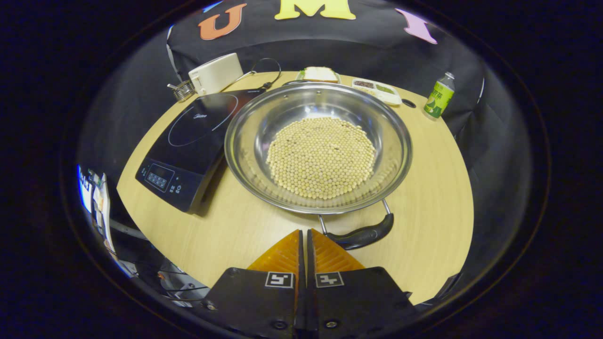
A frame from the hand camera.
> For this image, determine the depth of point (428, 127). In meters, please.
0.300 meters
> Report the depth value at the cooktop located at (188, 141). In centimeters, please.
23.6 centimeters
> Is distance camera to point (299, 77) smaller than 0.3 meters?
no
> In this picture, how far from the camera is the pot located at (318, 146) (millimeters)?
251 millimeters
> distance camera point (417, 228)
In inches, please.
7.0 inches
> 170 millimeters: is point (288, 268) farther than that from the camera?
no
